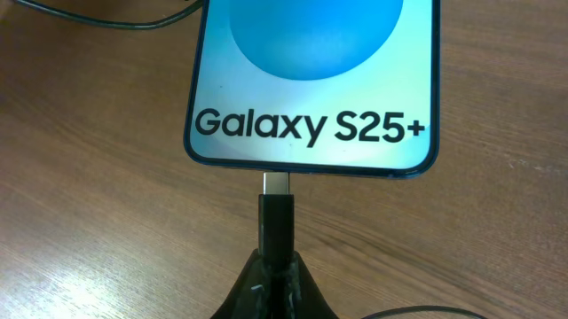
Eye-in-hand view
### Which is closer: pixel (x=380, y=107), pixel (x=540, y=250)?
Pixel (x=380, y=107).

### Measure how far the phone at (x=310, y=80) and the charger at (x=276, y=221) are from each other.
Approx. 1.8 inches.

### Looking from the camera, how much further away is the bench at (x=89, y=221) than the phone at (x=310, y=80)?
Approx. 12.2 inches.

